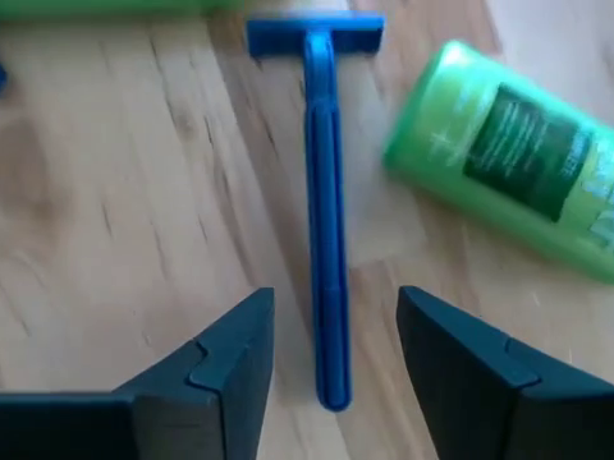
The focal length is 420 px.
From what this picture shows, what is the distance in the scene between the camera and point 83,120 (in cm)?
12.0

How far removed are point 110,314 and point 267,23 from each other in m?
0.096

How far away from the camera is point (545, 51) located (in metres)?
0.131

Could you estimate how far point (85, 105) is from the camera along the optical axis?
12.0 centimetres

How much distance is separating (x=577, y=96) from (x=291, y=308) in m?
0.113

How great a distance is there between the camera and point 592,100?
131mm

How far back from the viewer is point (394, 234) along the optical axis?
0.411 feet

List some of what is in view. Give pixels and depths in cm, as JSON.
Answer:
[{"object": "green bottle", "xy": [539, 161], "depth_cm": 10.4}, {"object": "blue razor", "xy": [321, 192], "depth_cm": 11.5}]

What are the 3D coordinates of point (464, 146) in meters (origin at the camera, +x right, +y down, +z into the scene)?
(0.040, -0.021, 0.104)

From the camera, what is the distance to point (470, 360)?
0.069 meters

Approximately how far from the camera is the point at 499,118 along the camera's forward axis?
0.341ft

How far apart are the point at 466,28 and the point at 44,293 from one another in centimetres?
15.0

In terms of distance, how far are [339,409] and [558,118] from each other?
0.320 ft

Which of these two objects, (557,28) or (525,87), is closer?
(525,87)

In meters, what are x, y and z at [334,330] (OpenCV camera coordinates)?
(0.008, 0.028, 0.116)

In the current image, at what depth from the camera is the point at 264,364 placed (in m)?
0.087

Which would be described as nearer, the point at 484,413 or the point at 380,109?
the point at 484,413

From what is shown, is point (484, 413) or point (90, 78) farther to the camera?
point (90, 78)
